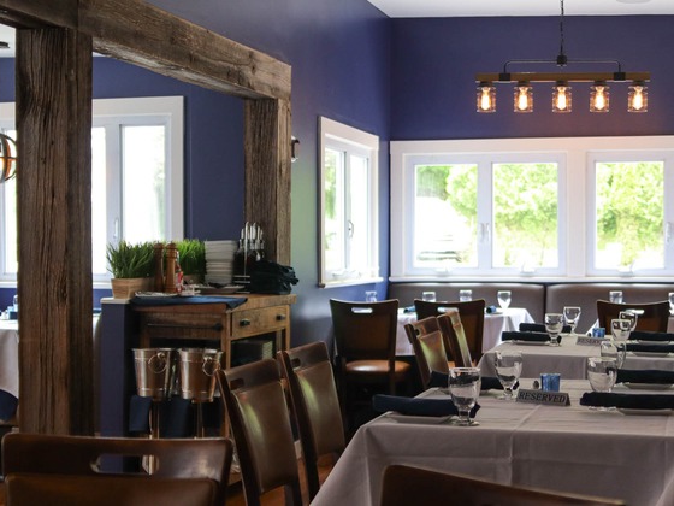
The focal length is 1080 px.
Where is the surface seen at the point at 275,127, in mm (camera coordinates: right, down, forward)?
(-361, -735, 6350)

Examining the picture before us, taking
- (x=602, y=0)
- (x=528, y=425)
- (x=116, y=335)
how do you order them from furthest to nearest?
(x=602, y=0) → (x=116, y=335) → (x=528, y=425)

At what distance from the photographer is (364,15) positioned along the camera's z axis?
8.28 m

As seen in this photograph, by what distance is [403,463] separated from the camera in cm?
286

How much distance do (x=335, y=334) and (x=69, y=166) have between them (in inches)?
115

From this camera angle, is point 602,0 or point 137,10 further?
point 602,0

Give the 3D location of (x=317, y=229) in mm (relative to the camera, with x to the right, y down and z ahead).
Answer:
(-133, -158, 7283)

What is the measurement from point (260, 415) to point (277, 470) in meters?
0.17

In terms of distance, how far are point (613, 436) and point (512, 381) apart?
0.66 metres

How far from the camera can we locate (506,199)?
9.03m

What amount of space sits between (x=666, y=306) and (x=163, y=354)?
3176 millimetres

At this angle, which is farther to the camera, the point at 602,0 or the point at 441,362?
the point at 602,0

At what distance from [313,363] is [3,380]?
2.83 m

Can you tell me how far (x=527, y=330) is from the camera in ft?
18.3

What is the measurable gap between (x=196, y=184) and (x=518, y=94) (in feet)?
6.91

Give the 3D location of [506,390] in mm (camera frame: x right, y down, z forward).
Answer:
(534, 435, 3402)

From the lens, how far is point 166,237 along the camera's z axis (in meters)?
7.26

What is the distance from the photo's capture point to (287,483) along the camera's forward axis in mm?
3103

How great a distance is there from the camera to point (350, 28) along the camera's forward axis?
7949mm

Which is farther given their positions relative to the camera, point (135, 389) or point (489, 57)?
point (489, 57)

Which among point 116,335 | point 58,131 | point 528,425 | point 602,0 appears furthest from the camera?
point 602,0

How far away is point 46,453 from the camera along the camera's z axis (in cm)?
187

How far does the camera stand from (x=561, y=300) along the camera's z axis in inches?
340
